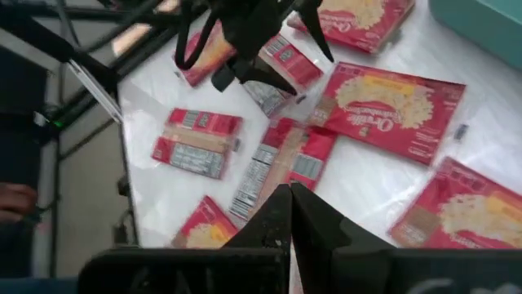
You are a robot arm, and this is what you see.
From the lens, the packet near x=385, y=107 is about 32.5 cm away.
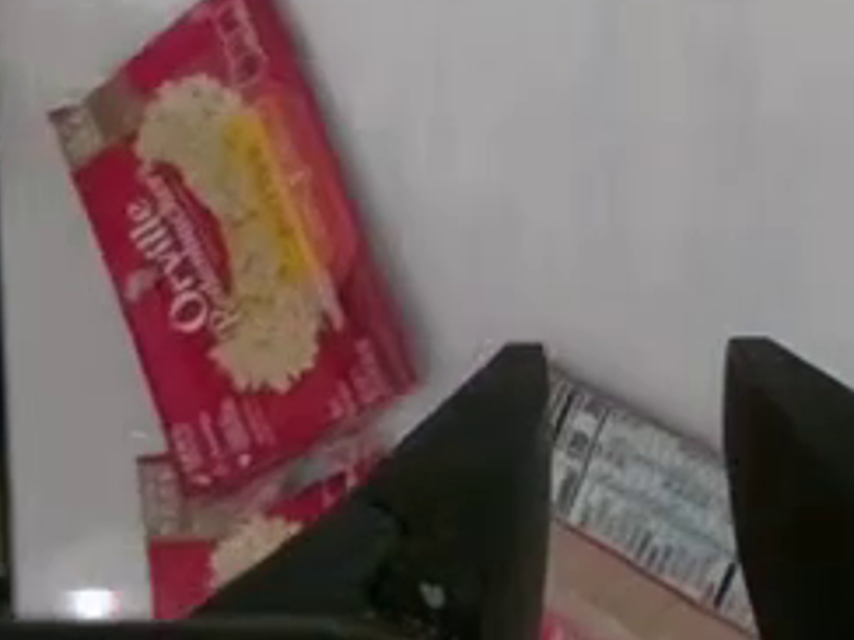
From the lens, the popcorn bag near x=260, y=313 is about 38.1 cm away.
